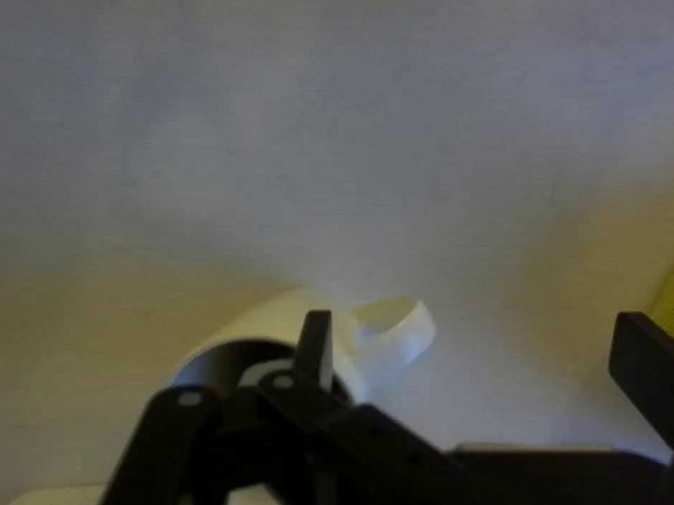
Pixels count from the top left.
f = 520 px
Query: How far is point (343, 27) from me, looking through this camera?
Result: 26.7 cm from the camera.
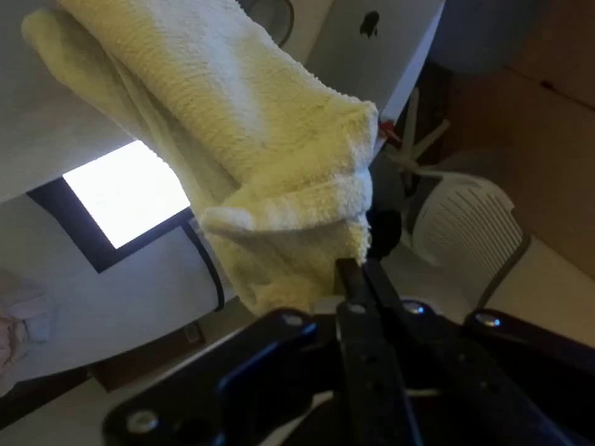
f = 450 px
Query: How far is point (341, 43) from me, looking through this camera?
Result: 72.0 cm from the camera.
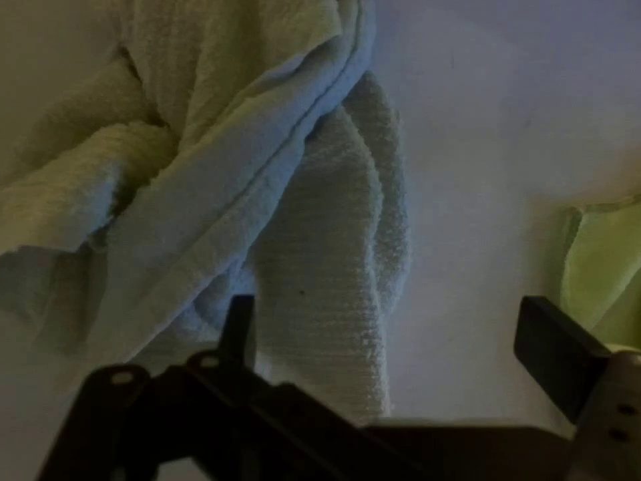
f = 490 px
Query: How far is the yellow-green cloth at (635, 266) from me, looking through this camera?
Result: 27.3 cm from the camera.
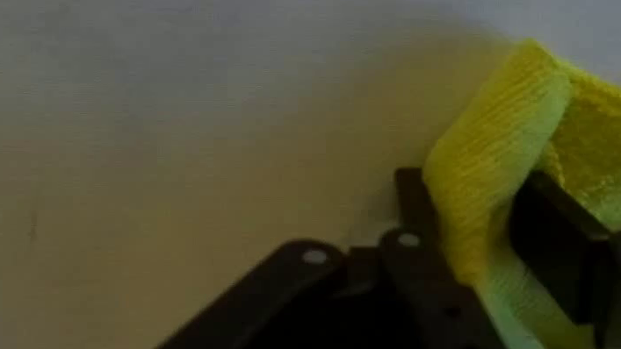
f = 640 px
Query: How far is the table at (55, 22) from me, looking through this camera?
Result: 17.0 cm from the camera.
